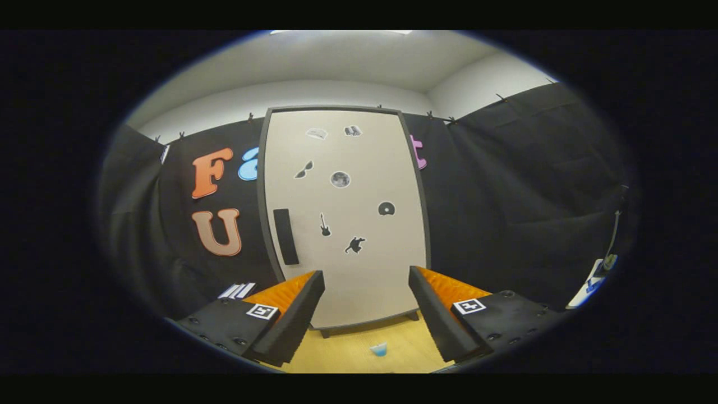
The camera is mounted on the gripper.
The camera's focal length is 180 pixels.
(1) So how far away from us is the spot at pixel (328,107) in this picture in cm?
Solution: The camera is 51.8 cm from the spot at pixel (328,107).
(2) Can you estimate how far the spot at pixel (212,184) is from the spot at pixel (231,197) in cm?
Solution: 19.2 cm
(3) In this picture, how far from the camera is the spot at pixel (212,164) in cm?
Solution: Its depth is about 86.5 cm.
(4) How far is it from the spot at pixel (243,152) over to the spot at pixel (212,164) in cm?
Solution: They're about 24.5 cm apart.
(5) Tell me the distance from the viewpoint to the spot at pixel (231,197). In cm, please.
Solution: Around 89.3 cm.
(6) If you stretched a string from the spot at pixel (328,107) straight to the spot at pixel (235,267), how long would it be in cm?
Solution: Roughly 106.0 cm.
